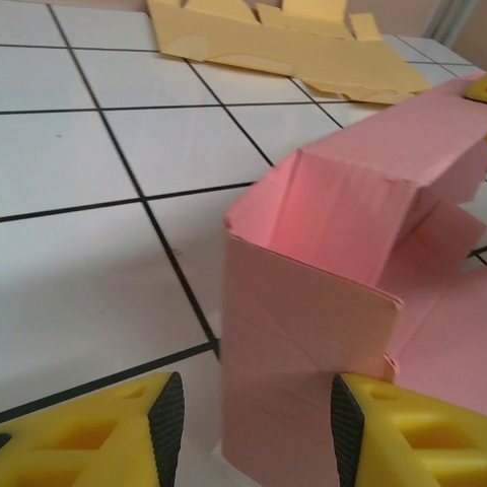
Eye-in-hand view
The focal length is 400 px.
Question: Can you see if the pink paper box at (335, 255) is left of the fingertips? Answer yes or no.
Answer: no

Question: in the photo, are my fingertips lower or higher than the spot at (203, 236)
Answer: lower

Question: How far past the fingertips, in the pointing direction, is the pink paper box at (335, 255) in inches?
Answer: 1.3 inches

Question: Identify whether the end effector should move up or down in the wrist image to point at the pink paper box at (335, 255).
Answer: up

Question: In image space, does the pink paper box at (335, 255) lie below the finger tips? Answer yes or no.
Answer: no

